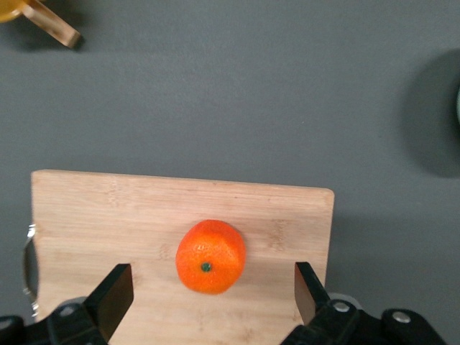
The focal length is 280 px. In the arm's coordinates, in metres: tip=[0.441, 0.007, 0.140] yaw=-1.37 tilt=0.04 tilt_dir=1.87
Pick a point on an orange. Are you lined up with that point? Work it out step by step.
Orange: at (210, 256)
Spot straight below the gripper: (226, 227)
Error right in the picture ≈ -0.012 m
Error up in the picture ≈ -0.020 m
Picture right, in the arm's axes = (cos(yaw), sin(yaw)) = (cos(-1.37), sin(-1.37)) = (0.199, -0.980)
Picture up, in the arm's axes = (-sin(yaw), cos(yaw)) = (0.980, 0.199)
Move = error right × picture right + error up × picture up = -0.012 × (0.199, -0.980) + (-0.020) × (0.980, 0.199) = (-0.022, 0.008) m
New position = tip + move = (0.441, 0.007) + (-0.022, 0.008) = (0.419, 0.015) m
Length of the move = √((-0.022)² + 0.008²) = 0.023 m
Lined up (within 0.02 m)? 0.023 ≥ 0.02, so no
